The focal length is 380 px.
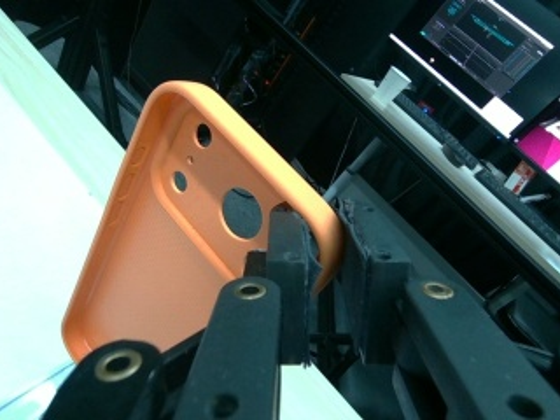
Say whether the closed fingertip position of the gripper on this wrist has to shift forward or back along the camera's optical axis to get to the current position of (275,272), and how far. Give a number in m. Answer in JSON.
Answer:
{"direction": "back", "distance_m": 0.039}

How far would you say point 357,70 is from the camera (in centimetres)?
142.4

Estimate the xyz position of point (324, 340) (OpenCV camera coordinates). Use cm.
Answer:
(9.0, 26.2, 76.3)

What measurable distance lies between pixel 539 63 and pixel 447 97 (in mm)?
301

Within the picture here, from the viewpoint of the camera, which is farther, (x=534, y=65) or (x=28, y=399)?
(x=534, y=65)

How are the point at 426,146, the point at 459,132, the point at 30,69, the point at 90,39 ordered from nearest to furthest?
the point at 30,69 → the point at 426,146 → the point at 90,39 → the point at 459,132

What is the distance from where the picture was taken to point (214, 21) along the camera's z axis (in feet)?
4.590

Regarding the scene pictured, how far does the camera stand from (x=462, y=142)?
172.5 centimetres

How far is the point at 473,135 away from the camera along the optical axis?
1691 millimetres

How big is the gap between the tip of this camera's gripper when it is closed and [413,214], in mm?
1764

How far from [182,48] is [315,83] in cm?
58.1

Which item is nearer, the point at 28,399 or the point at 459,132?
the point at 28,399

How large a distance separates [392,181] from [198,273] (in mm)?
1901

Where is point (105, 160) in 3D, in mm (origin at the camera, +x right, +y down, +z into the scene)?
(-210, -60, 463)

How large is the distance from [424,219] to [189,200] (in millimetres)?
1826

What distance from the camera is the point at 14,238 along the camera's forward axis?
0.310 m

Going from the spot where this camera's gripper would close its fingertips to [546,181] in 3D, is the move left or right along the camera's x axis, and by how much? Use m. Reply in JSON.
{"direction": "right", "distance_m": 0.874}

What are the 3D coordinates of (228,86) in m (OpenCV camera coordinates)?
(-0.248, -0.595, 1.836)

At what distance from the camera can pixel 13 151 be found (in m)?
0.369

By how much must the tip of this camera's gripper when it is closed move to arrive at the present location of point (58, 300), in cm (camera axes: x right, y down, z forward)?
(-18.2, 6.3, 18.4)

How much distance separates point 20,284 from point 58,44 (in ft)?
5.592

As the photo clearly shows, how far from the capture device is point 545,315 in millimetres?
1664

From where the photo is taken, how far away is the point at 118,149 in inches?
19.22

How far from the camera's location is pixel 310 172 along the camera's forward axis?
193.5 centimetres

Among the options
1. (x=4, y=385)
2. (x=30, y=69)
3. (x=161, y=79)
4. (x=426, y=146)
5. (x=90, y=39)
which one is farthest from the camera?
(x=161, y=79)

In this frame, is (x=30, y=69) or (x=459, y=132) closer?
(x=30, y=69)

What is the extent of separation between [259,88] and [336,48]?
52.4 cm
